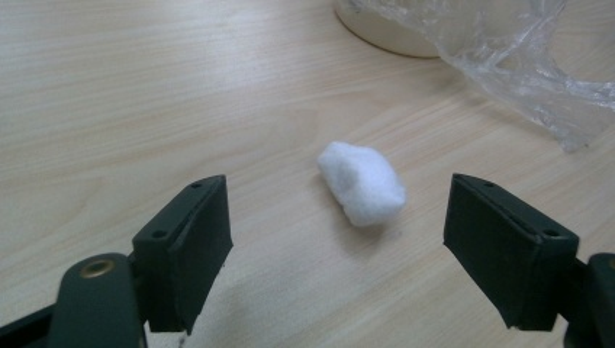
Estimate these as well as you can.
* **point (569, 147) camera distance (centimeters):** 21.8
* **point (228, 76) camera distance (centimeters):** 21.2
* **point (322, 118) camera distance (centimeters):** 20.2
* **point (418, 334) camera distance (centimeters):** 13.4
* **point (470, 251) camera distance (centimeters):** 8.7
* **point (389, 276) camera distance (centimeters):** 14.7
